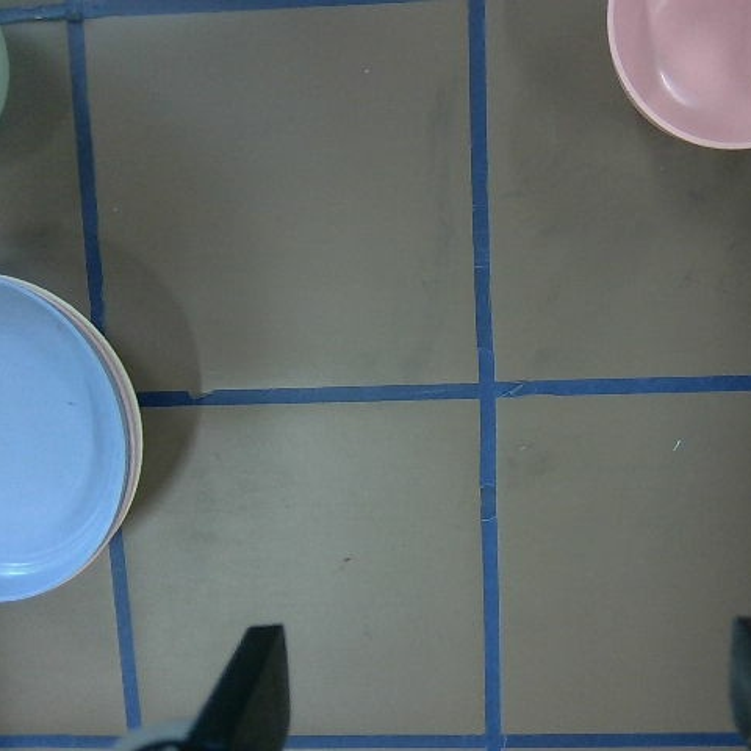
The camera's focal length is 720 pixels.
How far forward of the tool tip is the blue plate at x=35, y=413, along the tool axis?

30.3 centimeters

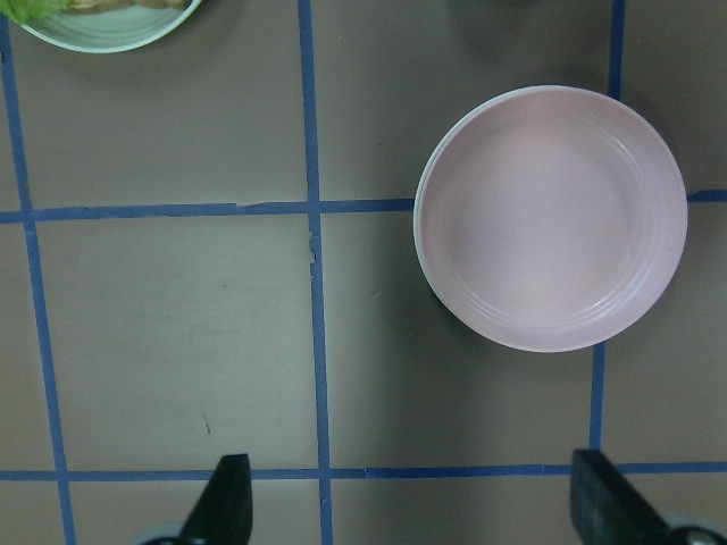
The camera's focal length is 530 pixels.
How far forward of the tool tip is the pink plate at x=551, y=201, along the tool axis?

27.8 centimeters

